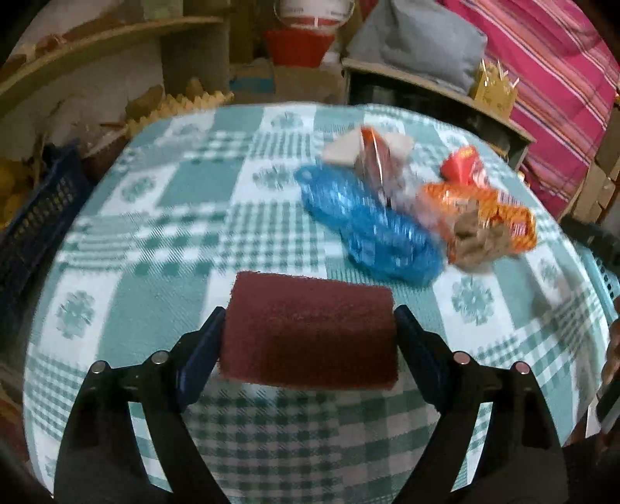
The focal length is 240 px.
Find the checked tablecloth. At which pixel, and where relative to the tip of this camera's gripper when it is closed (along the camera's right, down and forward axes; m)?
(154, 240), offset (-0.126, -0.040, 0.035)

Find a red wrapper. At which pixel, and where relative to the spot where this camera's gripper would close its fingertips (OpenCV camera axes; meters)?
(462, 165), offset (0.183, -0.132, 0.101)

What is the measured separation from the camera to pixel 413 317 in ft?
0.320

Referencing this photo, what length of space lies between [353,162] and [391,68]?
0.725m

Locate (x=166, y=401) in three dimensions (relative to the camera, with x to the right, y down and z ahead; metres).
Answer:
(-0.040, 0.043, 0.048)

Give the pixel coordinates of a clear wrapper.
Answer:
(375, 159)

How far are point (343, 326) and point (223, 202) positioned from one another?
0.152 meters

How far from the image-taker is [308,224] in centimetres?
19.0

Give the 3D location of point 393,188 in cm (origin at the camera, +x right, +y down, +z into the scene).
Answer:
(5.9, -4.1, 15.8)

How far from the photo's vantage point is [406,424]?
0.321 ft

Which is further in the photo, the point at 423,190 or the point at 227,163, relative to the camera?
the point at 227,163

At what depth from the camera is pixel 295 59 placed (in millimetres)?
563

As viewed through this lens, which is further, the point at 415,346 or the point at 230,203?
the point at 230,203

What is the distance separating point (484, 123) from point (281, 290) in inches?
42.00

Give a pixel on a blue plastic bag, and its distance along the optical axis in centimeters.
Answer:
[372,228], 14.9 centimeters

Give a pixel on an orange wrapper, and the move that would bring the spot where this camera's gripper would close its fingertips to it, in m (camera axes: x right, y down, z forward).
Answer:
(494,205), offset (0.192, -0.078, 0.061)

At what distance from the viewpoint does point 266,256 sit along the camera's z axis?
0.547 ft

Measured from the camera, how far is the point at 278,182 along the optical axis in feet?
0.732

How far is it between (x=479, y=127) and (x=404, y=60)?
42.1cm

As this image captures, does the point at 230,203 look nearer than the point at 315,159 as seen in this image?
Yes

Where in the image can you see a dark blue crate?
(34,225)

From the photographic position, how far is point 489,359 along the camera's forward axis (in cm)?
12.1

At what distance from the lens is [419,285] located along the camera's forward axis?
0.156 meters
